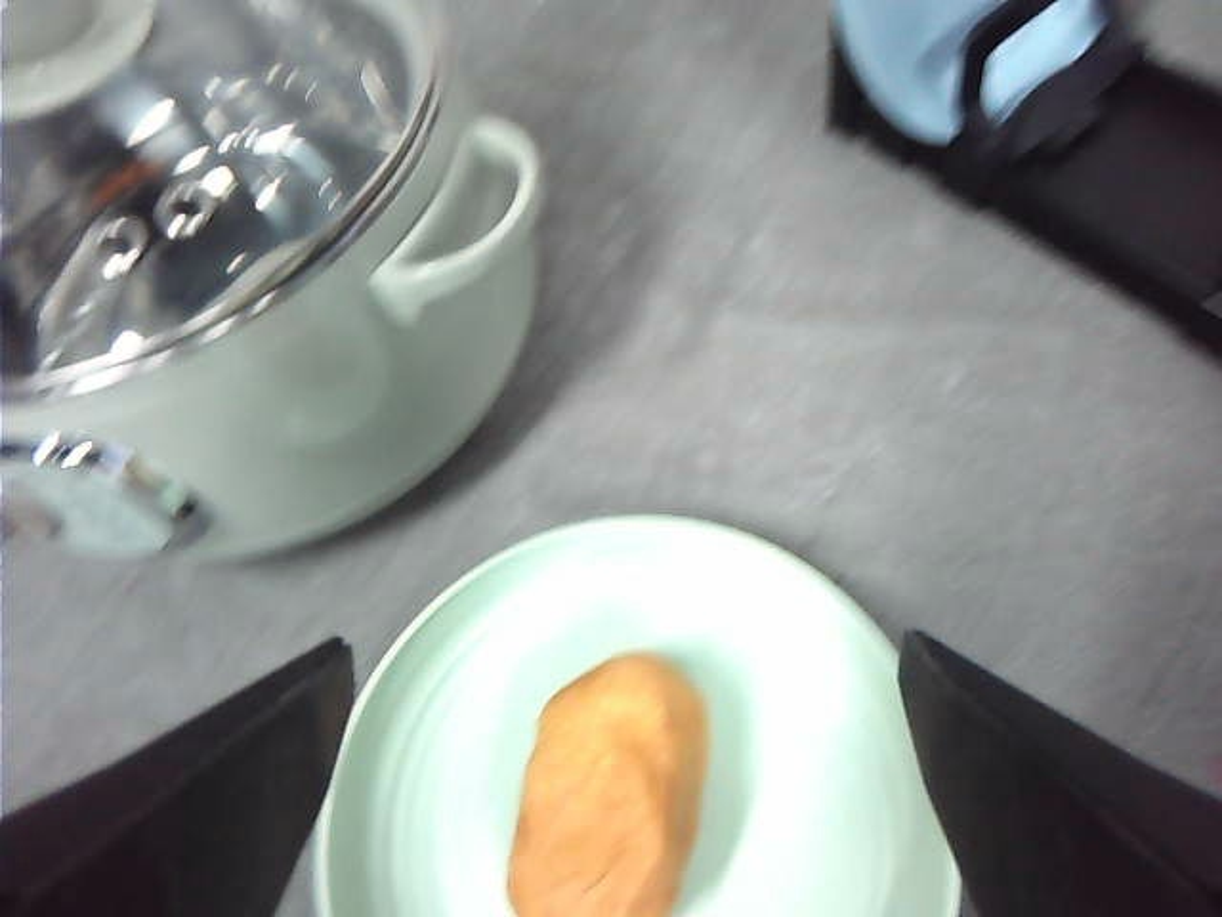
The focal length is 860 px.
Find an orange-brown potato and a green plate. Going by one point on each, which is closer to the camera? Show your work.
Orange-brown potato: pixel (617, 765), depth: about 24.2 cm
Green plate: pixel (816, 820), depth: about 28.2 cm
Depths: 24.2 < 28.2
Answer: orange-brown potato
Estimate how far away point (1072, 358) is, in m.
0.35
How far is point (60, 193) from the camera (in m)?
0.28
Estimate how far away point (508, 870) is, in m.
0.24
